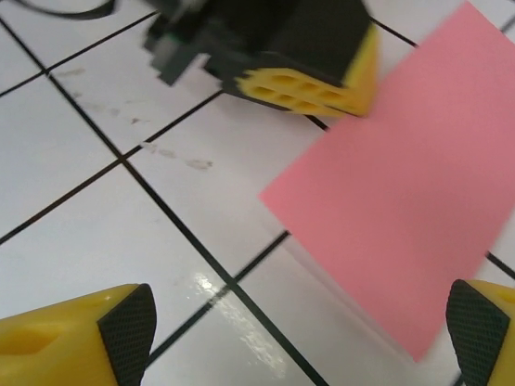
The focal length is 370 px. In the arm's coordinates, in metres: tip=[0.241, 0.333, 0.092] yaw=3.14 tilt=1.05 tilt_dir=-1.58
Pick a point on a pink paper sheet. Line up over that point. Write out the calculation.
Pink paper sheet: at (402, 196)
Going straight down, the gripper lands at: (301, 348)
Gap right in the image ≈ 0.050 m
Gap up in the image ≈ 0.064 m
Image right, in the arm's axes = (cos(yaw), sin(yaw)) = (cos(3.14), sin(3.14)) = (-1.000, 0.002)
Image up, in the arm's axes = (-sin(yaw), cos(yaw)) = (-0.002, -1.000)
Move = gap right × image right + gap up × image up = 0.050 × (-1.000, 0.002) + 0.064 × (-0.002, -1.000) = (-0.050, -0.064) m
Goal = tip + move = (0.241, 0.333) + (-0.050, -0.064) = (0.191, 0.269) m
Length of the move = √((-0.050)² + (-0.064)²) = 0.081 m
Lined up before moving (within 0.02 m)? 0.081 ≥ 0.02, so no
